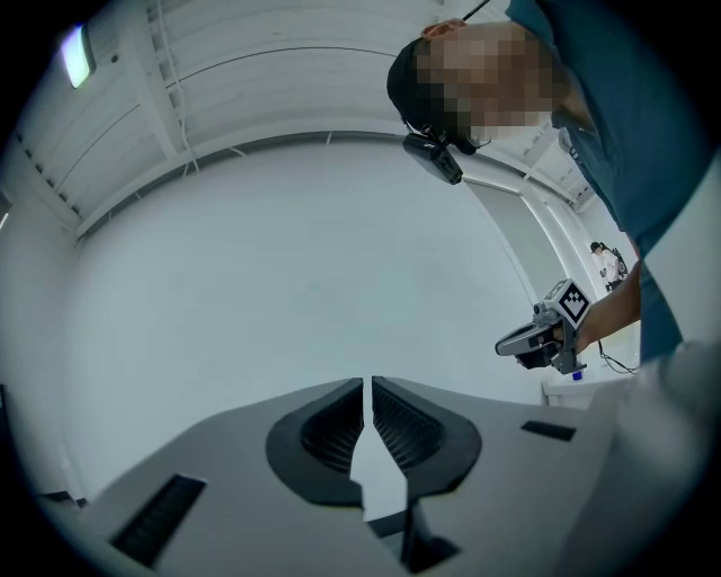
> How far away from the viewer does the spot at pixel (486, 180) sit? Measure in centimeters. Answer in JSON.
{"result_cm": 129.1}
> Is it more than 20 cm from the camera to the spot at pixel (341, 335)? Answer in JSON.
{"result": true}
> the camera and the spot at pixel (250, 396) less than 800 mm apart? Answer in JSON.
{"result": true}
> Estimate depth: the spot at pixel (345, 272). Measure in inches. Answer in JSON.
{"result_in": 23.9}
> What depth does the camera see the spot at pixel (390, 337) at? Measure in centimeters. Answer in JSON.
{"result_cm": 54.9}
